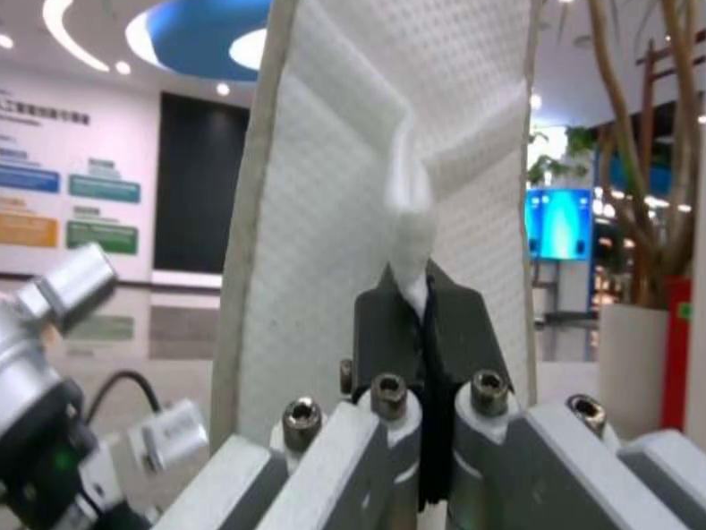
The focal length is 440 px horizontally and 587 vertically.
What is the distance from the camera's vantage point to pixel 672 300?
136.9 centimetres

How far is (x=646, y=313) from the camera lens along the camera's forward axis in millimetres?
1471

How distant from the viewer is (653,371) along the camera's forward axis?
1.456 m

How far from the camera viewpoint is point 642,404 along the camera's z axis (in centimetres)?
147.9

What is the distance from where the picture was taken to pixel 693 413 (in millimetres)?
1153

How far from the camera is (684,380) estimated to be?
1298mm

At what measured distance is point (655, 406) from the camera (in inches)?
57.25

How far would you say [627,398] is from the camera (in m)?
1.521

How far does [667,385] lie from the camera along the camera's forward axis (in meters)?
1.356

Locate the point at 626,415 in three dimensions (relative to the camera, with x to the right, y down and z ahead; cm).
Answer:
(99.9, 41.3, 151.9)
